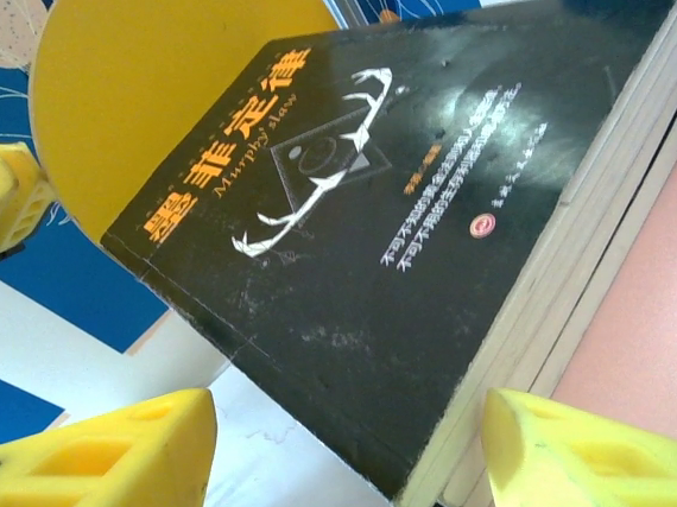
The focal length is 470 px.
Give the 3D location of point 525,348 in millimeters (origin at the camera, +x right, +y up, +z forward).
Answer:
(41, -21, 103)

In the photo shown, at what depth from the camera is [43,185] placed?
0.223 meters

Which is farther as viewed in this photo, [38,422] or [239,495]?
[38,422]

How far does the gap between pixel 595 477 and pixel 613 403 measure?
0.061 metres

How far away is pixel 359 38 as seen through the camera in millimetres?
198

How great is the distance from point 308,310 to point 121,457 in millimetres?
64

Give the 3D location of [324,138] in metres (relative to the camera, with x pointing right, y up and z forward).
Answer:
(-0.005, 0.042, 0.170)

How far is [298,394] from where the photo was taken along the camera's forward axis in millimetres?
111

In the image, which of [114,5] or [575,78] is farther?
[114,5]

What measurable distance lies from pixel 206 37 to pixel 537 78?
18.8 centimetres

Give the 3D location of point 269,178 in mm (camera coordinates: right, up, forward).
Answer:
(-26, 28, 176)

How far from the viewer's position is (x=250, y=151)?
7.80 inches

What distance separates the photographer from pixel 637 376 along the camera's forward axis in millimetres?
112

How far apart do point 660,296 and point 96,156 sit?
237 millimetres

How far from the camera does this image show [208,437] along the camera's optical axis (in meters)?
0.091

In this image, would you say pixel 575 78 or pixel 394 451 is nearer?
pixel 394 451

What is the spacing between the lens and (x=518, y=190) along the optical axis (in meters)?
0.106

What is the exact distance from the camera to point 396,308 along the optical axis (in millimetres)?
108

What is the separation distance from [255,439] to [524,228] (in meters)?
0.672

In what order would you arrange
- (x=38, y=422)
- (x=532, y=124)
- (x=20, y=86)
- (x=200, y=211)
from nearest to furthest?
(x=532, y=124)
(x=200, y=211)
(x=20, y=86)
(x=38, y=422)

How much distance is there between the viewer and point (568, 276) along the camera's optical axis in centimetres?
10.8

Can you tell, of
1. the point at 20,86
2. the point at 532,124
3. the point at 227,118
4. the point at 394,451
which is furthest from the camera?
the point at 20,86

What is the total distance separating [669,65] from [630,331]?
0.068m
